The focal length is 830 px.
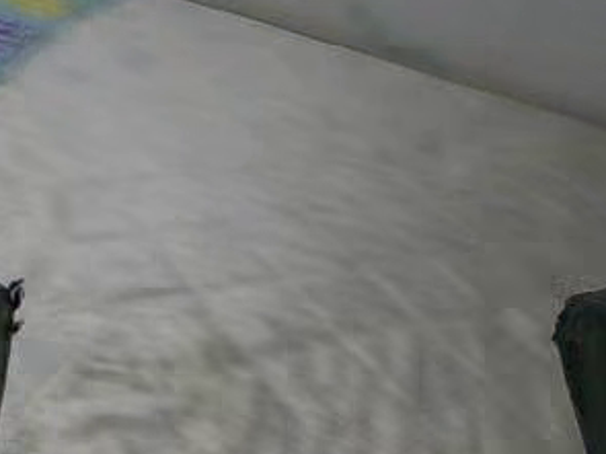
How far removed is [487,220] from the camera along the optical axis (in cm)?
102.5

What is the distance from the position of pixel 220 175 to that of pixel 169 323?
0.28 meters

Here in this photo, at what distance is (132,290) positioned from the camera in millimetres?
729

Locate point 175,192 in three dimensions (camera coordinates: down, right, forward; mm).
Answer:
(-36, -136, 888)

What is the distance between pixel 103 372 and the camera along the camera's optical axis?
2.074 feet

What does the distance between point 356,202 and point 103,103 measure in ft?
1.08

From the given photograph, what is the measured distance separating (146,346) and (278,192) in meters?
0.32

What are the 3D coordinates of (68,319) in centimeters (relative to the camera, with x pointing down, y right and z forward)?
(7.7, -19.2, 67.2)

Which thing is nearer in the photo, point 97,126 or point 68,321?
point 68,321

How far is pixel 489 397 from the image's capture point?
2.432 feet

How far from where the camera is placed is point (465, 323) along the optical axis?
32.64 inches

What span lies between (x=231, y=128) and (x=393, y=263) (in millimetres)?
297

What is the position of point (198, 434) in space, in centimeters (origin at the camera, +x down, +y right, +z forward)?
(15.3, -7.7, 60.5)

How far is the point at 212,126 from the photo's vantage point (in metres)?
1.04

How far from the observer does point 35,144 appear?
89.5 cm

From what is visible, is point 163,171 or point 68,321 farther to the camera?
point 163,171

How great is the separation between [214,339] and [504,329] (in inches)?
11.89

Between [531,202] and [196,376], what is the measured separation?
0.60 metres

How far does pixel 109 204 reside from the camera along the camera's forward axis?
32.87 inches

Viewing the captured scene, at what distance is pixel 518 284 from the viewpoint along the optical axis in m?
0.92
